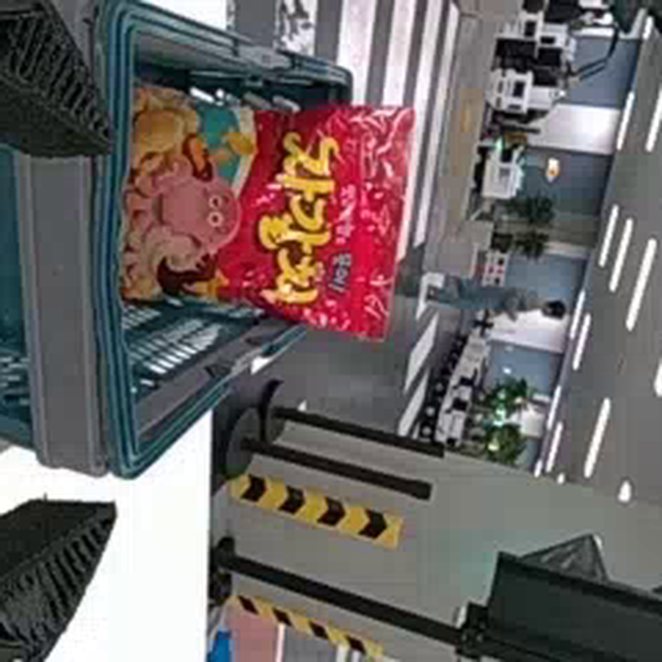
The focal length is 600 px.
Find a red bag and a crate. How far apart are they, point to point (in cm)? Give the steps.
Red bag: at (335, 219), depth ≈ 44.0 cm
Crate: at (64, 318), depth ≈ 24.3 cm
Gap across the image ≈ 13.3 cm
Depth gap = 44.0 - 24.3 = 19.7 cm
Distance = √(gap across the image² + depth gap²) = √(13.3² + 19.7²) = 23.8 cm
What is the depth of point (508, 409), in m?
10.583
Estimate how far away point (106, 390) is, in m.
0.255
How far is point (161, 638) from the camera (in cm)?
69.7
